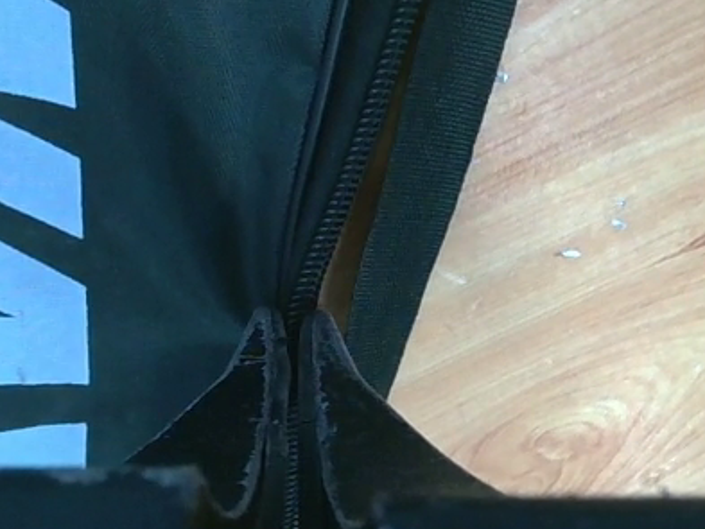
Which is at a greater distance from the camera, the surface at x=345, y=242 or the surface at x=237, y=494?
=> The surface at x=345, y=242.
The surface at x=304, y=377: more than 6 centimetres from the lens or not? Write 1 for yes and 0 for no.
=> 1
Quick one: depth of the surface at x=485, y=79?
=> The camera is 14.2 centimetres from the surface at x=485, y=79.
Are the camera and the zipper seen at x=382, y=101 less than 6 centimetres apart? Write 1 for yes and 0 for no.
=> 0
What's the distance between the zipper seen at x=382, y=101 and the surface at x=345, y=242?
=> The distance is about 2.9 centimetres.
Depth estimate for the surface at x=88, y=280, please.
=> 15.1 centimetres.
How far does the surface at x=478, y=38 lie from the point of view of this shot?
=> I'd say 13.9 centimetres.
